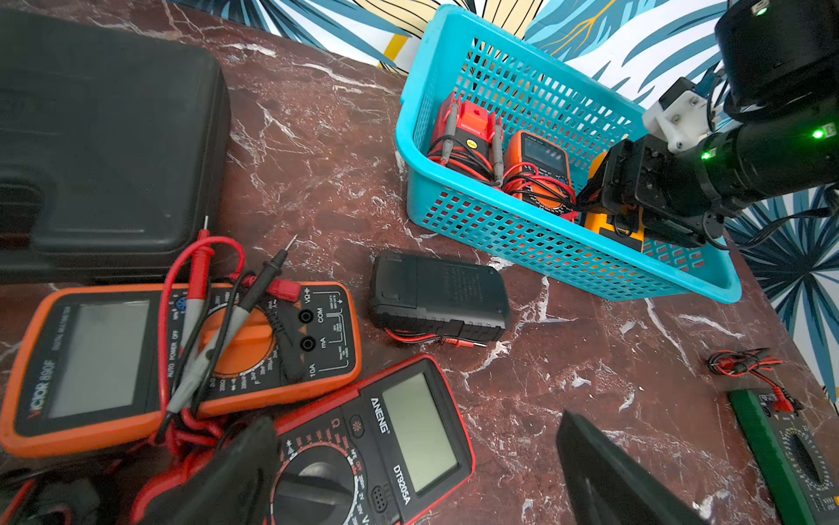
Q: What's the spacing between the jaw tips and the red-framed multimeter at x=377, y=454?
A: 12 centimeters.
Q: How far forward is the orange-edged black multimeter at x=83, y=400, measured from the fingertips along where the gripper points?
A: 4 centimeters.
Q: What 3D move, in the hand's own frame, puts the fingertips on the teal basket at x=473, y=61?
A: 7 centimeters right / 13 centimeters up / 38 centimeters forward.
